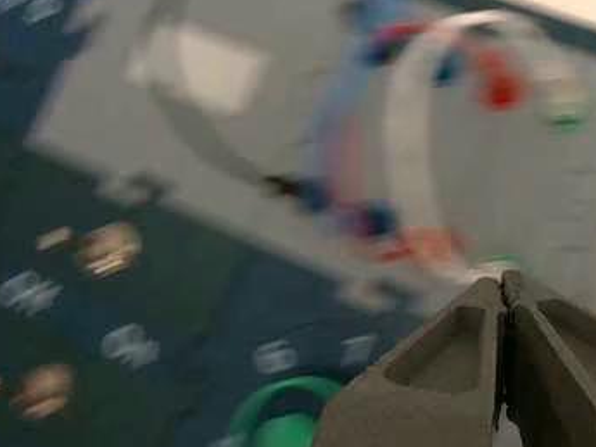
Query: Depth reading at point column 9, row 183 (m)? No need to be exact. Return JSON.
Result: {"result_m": 0.30}
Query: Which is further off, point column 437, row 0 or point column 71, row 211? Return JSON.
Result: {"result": "point column 71, row 211"}
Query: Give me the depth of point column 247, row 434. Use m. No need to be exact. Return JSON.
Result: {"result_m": 0.25}
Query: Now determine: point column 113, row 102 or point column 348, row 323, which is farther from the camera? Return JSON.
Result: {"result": "point column 113, row 102"}
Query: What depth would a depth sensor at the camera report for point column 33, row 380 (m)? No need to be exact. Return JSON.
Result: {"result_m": 0.29}
